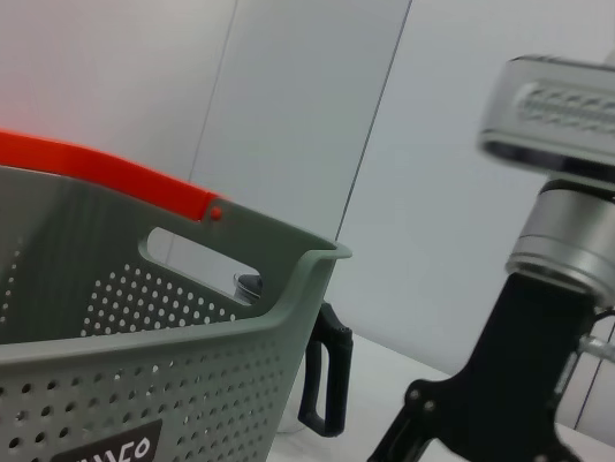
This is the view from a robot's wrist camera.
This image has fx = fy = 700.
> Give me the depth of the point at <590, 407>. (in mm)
883 millimetres
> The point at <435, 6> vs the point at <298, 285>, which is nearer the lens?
The point at <298, 285>
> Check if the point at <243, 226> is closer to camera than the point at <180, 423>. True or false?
False
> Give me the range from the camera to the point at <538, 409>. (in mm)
309 millimetres
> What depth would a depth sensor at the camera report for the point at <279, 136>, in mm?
781 millimetres
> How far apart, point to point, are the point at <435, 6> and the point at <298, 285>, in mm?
668 millimetres
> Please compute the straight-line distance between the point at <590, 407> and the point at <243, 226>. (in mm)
614 millimetres
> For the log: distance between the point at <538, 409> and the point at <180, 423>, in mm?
160 millimetres
